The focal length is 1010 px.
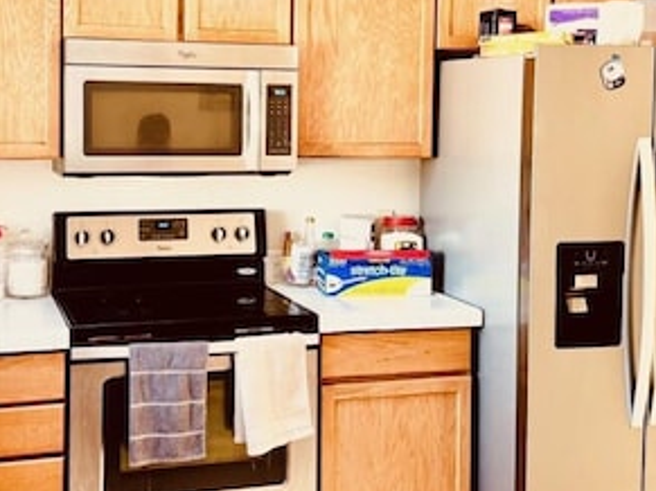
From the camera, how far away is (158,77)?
9.68 ft

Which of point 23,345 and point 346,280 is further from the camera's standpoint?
point 346,280

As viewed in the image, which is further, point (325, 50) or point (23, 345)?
point (325, 50)

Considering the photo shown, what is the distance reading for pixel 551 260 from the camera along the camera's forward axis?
2915 mm

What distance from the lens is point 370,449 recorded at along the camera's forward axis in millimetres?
3052

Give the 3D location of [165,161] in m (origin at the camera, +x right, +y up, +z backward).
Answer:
(-0.49, 0.25, -3.00)

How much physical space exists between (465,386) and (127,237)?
116 centimetres

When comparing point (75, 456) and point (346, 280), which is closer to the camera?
point (75, 456)

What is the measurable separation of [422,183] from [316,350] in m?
0.91

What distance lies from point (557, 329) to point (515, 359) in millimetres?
146

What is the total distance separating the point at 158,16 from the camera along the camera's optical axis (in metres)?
2.97

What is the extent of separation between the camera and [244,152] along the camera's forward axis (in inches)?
121

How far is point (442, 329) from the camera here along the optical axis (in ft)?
10.1

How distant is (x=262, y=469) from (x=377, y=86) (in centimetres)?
124

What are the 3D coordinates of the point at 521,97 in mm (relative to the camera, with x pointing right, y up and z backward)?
(541, 416, -2858)

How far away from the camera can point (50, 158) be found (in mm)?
2955

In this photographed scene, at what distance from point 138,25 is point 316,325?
1030 millimetres

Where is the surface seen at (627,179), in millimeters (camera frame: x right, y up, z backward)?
(848, 194, -2944)

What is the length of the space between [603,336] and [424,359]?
0.51 meters

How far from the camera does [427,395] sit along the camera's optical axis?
3097 millimetres

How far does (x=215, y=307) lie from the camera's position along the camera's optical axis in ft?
10.0
